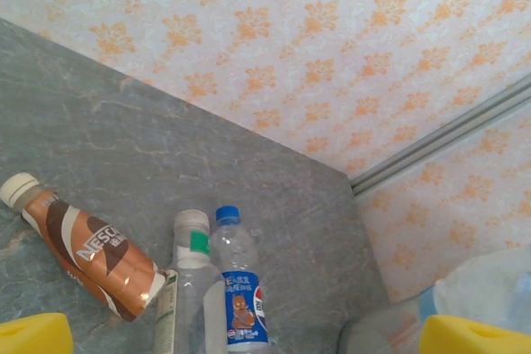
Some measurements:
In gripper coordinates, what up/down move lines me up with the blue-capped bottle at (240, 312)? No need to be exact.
Down by 19 centimeters.
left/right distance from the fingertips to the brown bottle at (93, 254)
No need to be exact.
Left by 13 centimeters.
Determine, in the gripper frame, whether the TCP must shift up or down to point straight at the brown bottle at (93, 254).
Down.
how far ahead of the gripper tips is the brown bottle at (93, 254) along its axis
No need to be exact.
Approximately 17 centimeters.
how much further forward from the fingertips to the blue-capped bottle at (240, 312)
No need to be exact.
Approximately 21 centimeters.
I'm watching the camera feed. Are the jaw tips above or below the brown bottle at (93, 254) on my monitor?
Below.
